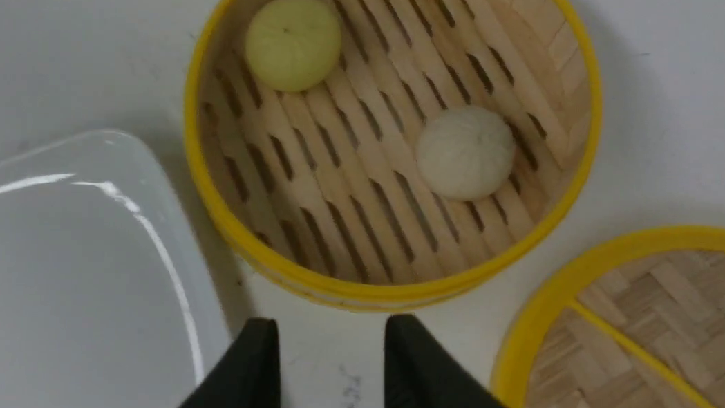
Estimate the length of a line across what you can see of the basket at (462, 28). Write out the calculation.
Real span ~ 21.9 cm
Edges: (186, 125), (599, 125)
Apparent span = 599 - 186 = 413 px
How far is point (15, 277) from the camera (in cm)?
37.0
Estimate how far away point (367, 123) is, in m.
0.376
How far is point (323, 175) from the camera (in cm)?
36.4
